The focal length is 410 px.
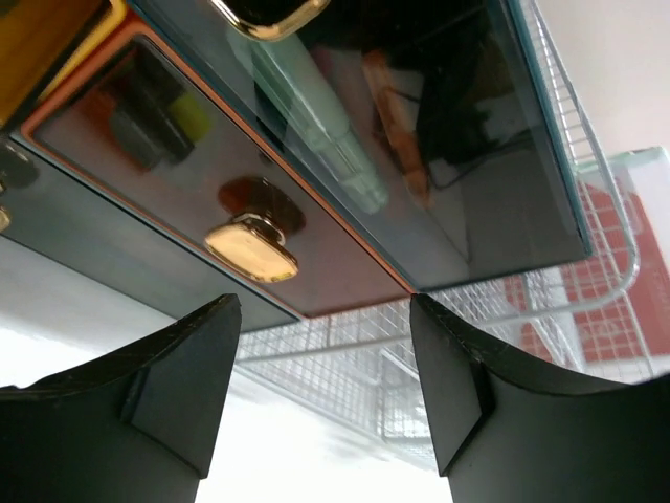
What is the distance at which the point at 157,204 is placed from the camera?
0.16m

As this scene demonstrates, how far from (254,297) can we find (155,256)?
0.182ft

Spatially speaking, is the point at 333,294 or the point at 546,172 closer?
the point at 546,172

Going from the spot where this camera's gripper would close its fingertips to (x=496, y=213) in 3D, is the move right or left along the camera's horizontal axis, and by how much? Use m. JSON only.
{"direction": "right", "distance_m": 0.065}

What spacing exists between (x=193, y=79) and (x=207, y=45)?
11 millimetres

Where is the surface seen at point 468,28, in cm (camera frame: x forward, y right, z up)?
(9.8, 3.1, 5.5)

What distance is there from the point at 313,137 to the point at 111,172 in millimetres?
78

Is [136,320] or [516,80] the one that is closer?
[516,80]

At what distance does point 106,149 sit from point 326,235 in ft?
0.28

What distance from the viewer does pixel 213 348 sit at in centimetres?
11.8

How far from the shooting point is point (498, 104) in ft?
0.38

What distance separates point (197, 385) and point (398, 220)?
0.311ft

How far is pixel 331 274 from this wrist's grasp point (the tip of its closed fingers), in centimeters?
5.0

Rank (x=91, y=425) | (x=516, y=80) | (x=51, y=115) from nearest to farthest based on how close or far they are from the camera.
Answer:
1. (x=91, y=425)
2. (x=516, y=80)
3. (x=51, y=115)

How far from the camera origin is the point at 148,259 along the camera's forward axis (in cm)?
19.9

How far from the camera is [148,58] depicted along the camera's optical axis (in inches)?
4.33

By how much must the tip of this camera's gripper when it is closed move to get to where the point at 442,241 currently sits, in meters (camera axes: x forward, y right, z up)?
(0.021, 0.049, 0.023)

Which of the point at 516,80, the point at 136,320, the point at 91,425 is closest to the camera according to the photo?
the point at 91,425

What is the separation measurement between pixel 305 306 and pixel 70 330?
0.12 metres

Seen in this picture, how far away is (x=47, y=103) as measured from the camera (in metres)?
0.12

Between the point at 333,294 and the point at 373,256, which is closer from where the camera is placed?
the point at 373,256

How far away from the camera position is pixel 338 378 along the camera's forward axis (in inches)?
15.67

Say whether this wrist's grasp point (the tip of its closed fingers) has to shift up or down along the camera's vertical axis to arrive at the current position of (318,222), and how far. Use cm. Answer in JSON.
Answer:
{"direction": "up", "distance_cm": 3.0}

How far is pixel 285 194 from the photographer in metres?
0.15

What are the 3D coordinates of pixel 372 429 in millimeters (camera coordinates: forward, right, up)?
(424, 36, -178)

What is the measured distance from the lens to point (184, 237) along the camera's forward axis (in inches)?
7.12

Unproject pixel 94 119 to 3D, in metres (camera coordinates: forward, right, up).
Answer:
(0.129, -0.078, 0.044)
